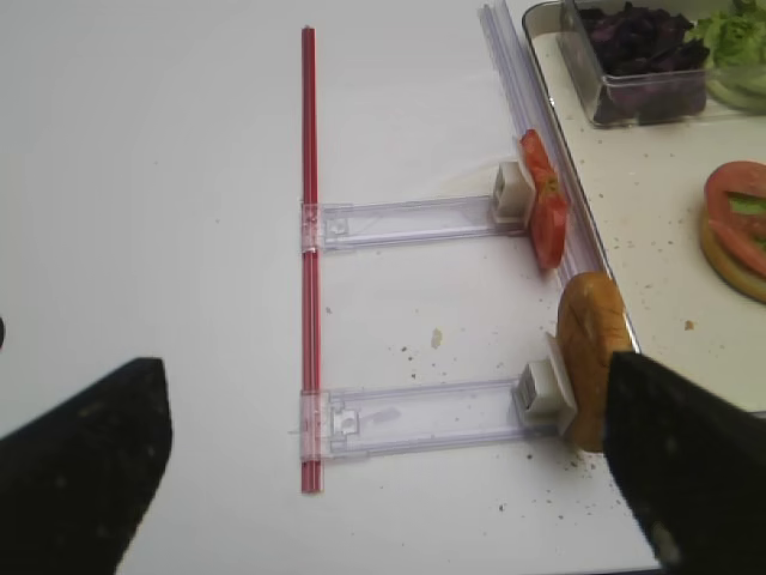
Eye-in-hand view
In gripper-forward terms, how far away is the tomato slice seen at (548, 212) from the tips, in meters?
The tomato slice seen at (548, 212): 0.232 meters.

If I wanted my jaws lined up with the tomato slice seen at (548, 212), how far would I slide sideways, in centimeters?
For the tomato slice seen at (548, 212): 9.9 centimeters right.

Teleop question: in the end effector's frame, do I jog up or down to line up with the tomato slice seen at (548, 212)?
In the gripper's own frame, the vertical direction toward the tomato slice seen at (548, 212) is down.

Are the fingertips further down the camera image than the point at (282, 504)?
No.

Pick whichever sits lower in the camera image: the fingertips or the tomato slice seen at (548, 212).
In the camera image, the fingertips appear lower than the tomato slice seen at (548, 212).

